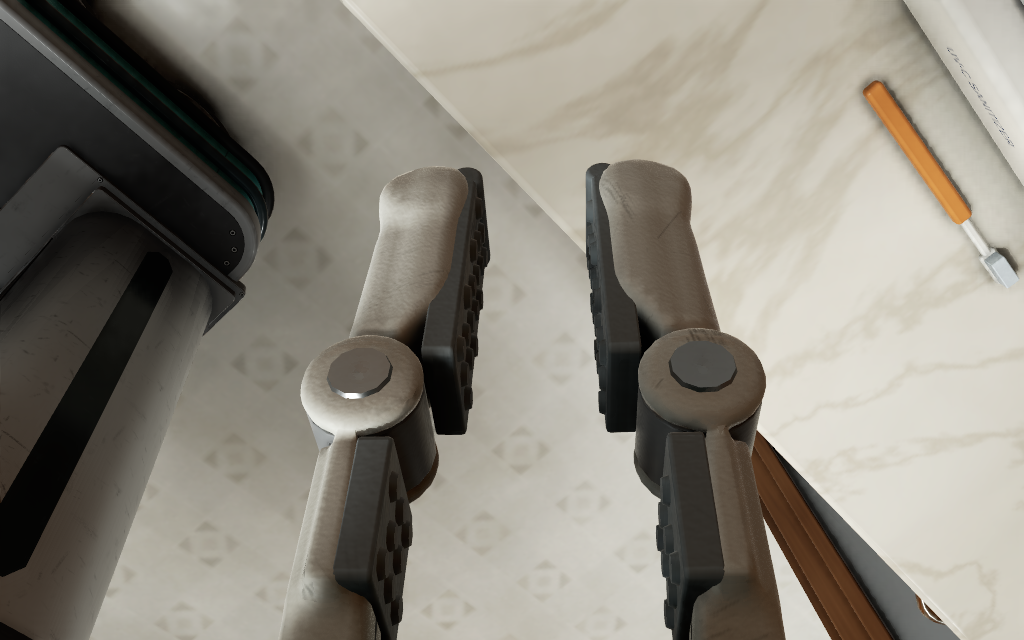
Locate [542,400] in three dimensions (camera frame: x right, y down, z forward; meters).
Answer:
(0.055, 0.144, 1.661)

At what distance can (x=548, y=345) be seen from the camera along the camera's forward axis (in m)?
1.611

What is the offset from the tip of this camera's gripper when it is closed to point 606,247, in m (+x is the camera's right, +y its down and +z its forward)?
(0.008, -0.001, -0.010)

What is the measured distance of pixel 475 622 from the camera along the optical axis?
74.21 inches

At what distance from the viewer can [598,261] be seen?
11.1 centimetres

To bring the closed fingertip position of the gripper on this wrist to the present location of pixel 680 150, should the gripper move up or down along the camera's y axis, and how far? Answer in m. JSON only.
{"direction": "up", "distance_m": 0.096}

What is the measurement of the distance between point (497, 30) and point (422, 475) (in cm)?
45.5

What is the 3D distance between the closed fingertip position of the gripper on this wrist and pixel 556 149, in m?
0.448

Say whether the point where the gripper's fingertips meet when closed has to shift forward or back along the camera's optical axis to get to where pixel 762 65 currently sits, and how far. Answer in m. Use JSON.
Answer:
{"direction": "forward", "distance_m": 0.428}

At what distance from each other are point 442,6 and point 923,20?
274 mm

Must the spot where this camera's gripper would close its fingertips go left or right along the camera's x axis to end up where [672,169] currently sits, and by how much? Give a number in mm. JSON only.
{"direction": "right", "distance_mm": 18}

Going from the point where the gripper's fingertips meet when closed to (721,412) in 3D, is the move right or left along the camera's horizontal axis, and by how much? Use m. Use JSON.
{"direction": "right", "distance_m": 0.017}

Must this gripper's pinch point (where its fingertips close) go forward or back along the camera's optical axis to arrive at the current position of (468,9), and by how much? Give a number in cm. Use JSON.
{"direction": "forward", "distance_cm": 39.4}

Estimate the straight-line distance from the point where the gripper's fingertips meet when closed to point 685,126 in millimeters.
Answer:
465

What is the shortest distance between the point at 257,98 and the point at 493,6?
3.064ft

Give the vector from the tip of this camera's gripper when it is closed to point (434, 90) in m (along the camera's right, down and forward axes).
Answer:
(-0.047, -0.124, 0.413)

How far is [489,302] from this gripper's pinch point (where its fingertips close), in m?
1.440

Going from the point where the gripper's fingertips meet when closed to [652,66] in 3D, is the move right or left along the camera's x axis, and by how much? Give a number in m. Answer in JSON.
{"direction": "right", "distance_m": 0.079}

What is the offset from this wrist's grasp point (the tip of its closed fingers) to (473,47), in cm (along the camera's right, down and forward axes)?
(-2.5, -14.6, 40.4)

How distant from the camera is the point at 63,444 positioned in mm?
771
